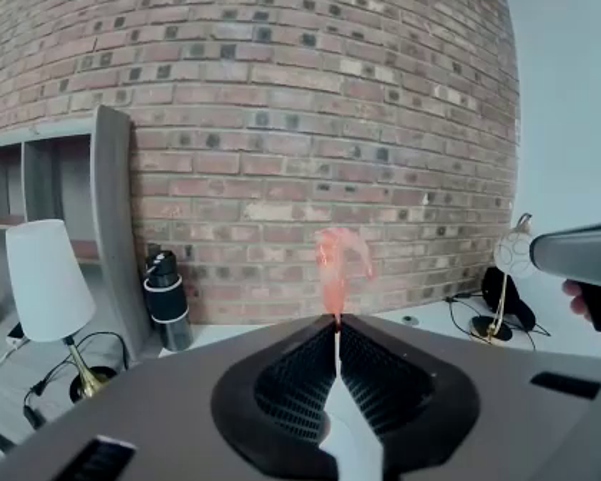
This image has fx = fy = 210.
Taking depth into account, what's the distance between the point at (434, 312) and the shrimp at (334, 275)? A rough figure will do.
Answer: ~74 cm
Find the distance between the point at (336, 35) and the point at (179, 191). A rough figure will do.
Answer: ~59 cm
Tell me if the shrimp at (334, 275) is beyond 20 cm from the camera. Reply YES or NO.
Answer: NO
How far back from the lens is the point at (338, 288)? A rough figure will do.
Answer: ~13 cm
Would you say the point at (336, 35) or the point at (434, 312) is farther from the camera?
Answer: the point at (434, 312)
